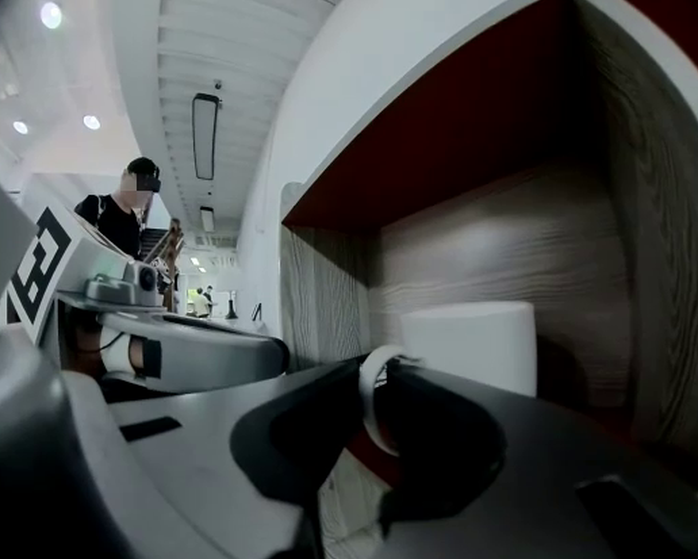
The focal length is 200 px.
Input: Length of the straight line joining pixel x=286, y=228 and the cup at x=475, y=345 in centimeters? Answer in JSON.
Output: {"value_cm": 24.1}
Input: what depth is pixel x=319, y=318 at
Report lengths in centimeters. Answer in JSON.
Output: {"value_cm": 26.8}
Input: What's the z-distance of the cup at x=475, y=345 from the camera in centimeters? Answer in JSON.
Output: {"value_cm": 8.6}
Input: Depth to pixel x=326, y=96, please. Report lengths in centimeters. Answer in JSON.
Output: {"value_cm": 51.1}
